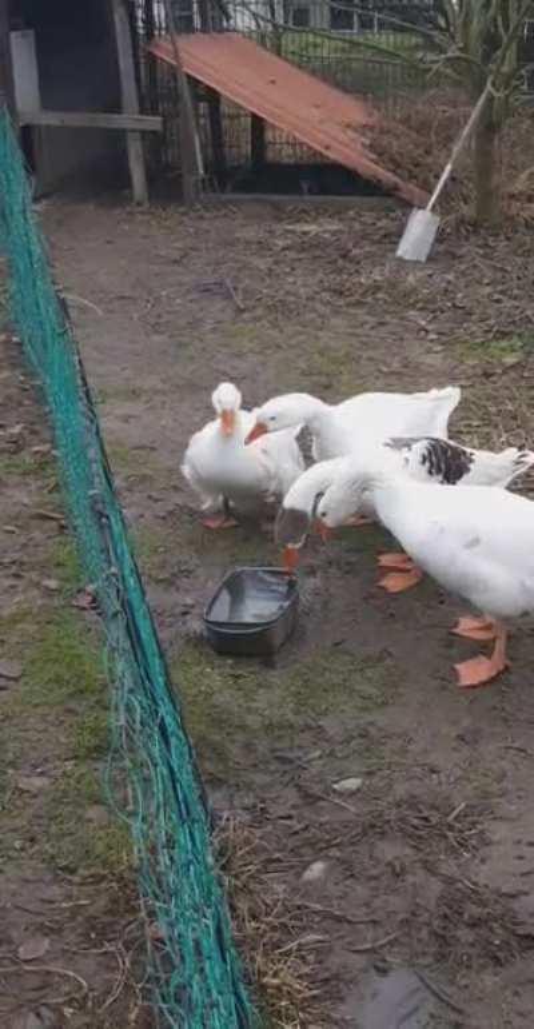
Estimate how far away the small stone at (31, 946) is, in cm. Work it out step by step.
Opposite edges: (17, 954), (49, 942)
Real size ~ 8.4 cm
Size in the image = sqrt((49 - 17)**2 + (954 - 942)**2) = 34 px
Focal length ~ 1310 px
Distance from the camera = focal length * real size / size in the image = 1310 * 8.4 / 34 = 323.6 cm
